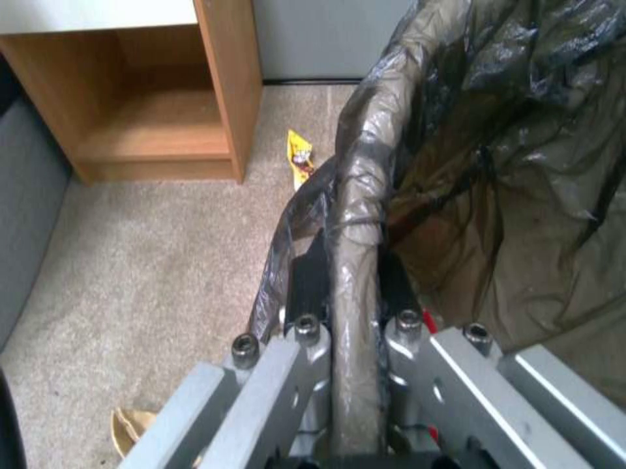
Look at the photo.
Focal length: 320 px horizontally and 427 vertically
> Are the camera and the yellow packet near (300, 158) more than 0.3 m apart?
Yes.
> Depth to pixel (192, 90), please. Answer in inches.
Maybe 32.6 in.
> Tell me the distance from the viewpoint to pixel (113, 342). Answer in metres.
The depth is 0.579 m.
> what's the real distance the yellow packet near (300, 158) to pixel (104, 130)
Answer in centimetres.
Somewhere around 47.9 cm.
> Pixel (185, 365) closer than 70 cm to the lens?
Yes.
